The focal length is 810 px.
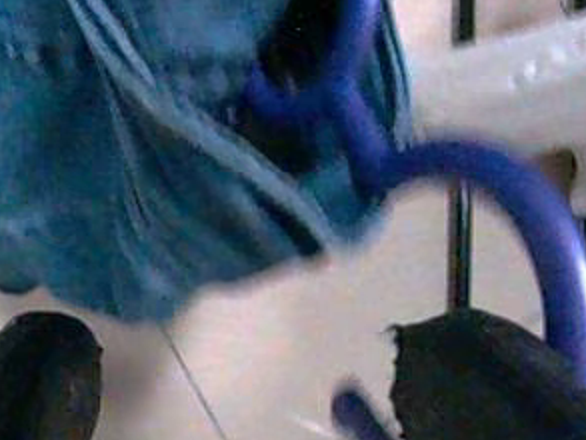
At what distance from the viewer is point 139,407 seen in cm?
68.3

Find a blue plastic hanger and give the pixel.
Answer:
[563, 265]

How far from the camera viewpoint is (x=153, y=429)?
2.245 feet

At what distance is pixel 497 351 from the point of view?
0.085m

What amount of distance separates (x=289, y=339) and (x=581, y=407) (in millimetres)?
661

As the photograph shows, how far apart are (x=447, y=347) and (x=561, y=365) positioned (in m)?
0.012

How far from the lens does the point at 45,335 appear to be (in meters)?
0.091

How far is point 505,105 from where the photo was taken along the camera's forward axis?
0.670 metres

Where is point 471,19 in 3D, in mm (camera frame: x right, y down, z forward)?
(170, -195, 817)

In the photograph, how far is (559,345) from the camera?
0.102 m

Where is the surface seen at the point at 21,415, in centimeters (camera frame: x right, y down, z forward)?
(-2.7, 1.9, 7.5)

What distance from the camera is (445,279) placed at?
0.790 metres

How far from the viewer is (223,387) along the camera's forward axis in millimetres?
706
